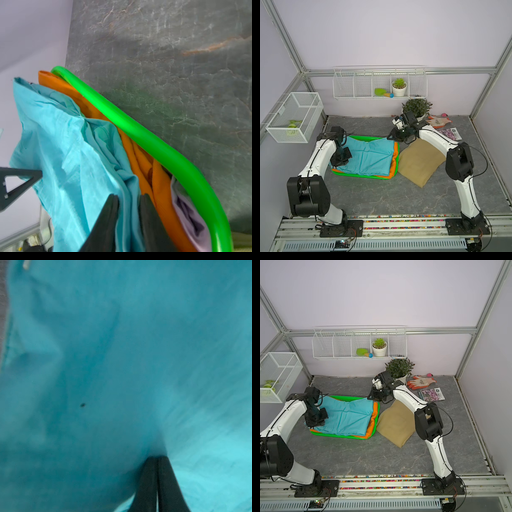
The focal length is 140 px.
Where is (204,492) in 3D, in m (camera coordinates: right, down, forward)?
(0.060, 0.077, 0.099)

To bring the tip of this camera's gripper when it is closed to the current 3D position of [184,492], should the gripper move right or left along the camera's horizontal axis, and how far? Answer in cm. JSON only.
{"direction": "right", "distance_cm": 2.5}

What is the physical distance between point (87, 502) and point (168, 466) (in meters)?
0.118

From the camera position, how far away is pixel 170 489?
0.213 ft

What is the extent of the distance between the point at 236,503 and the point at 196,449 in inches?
2.30

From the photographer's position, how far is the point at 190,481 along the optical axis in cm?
9.7

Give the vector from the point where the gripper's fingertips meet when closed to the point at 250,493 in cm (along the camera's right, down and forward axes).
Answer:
(7.4, 2.7, -0.3)

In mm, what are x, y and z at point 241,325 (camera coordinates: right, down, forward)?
(65, -32, 68)

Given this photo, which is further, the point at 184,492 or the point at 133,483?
the point at 184,492

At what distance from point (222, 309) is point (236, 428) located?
6.9cm

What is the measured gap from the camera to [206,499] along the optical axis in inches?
3.95

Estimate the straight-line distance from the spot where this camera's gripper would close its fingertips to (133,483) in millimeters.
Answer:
26

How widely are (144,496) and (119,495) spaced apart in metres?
0.060

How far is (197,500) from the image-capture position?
0.331 ft

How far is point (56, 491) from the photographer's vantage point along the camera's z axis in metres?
0.154

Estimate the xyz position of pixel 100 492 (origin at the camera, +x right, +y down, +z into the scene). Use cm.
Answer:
(-1.9, 8.0, 12.0)

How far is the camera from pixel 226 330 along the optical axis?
70 millimetres

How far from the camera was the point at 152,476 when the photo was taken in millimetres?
76

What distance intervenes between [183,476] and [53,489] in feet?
0.393

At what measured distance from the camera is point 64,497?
163 mm

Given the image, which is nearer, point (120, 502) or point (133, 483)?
point (133, 483)

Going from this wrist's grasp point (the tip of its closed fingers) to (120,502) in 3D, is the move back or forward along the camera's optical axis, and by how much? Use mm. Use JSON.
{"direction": "forward", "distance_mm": 21}

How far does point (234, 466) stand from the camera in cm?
8.6
